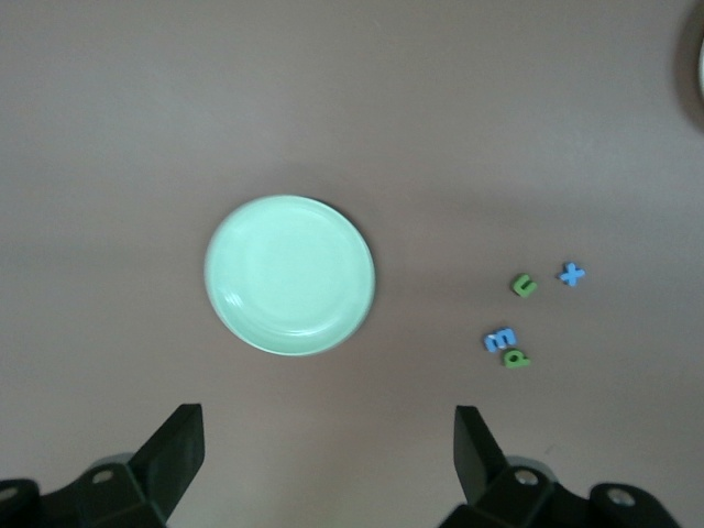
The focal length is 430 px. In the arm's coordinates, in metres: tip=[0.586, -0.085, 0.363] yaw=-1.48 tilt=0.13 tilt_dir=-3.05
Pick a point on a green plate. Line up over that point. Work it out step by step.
Green plate: at (289, 276)
Spot straight below the gripper: (346, 253)
Error right in the picture ~ -0.072 m
Error up in the picture ~ -0.030 m
Picture right, in the arm's axes = (cos(yaw), sin(yaw)) = (cos(-1.48), sin(-1.48)) = (0.091, -0.996)
Picture up, in the arm's axes = (-sin(yaw), cos(yaw)) = (0.996, 0.091)
Move = error right * picture right + error up * picture up = -0.072 * (0.091, -0.996) + (-0.030) * (0.996, 0.091) = (-0.036, 0.069) m
Target = tip + move = (0.586, -0.085) + (-0.036, 0.069) = (0.550, -0.016) m
Distance to move = sqrt((-0.036)**2 + 0.069**2) = 0.078 m
Already lined up (within 0.02 m)? 0.078 >= 0.02, so no
